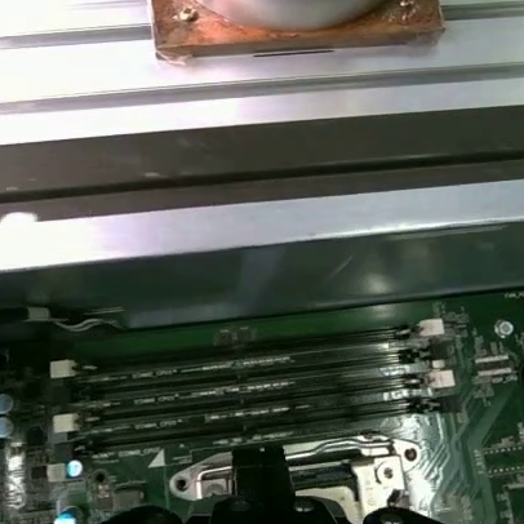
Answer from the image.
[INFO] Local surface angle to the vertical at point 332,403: 89 deg
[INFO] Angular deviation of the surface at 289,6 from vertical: 10 deg
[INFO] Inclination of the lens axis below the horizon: 75 deg
